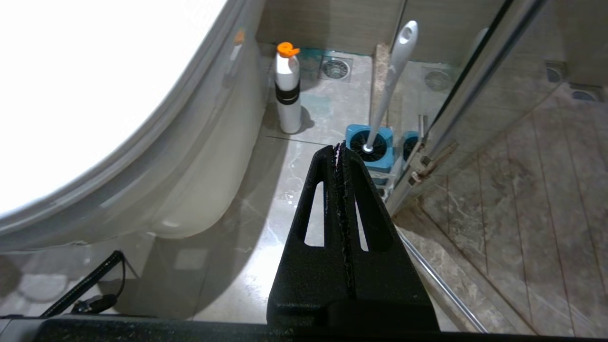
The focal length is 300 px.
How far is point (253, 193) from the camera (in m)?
0.76
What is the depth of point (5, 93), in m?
0.35
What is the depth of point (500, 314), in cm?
59.1
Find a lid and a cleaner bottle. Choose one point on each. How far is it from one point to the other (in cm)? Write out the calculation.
Lid: pixel (96, 58), depth ≈ 37.2 cm
Cleaner bottle: pixel (288, 64), depth ≈ 63.4 cm
Difference across the image ≈ 23.8 cm
Depth difference = 63.4 - 37.2 = 26.2 cm
Total distance = √(difference across the image² + depth difference²) = √(23.8² + 26.2²) = 35.4 cm
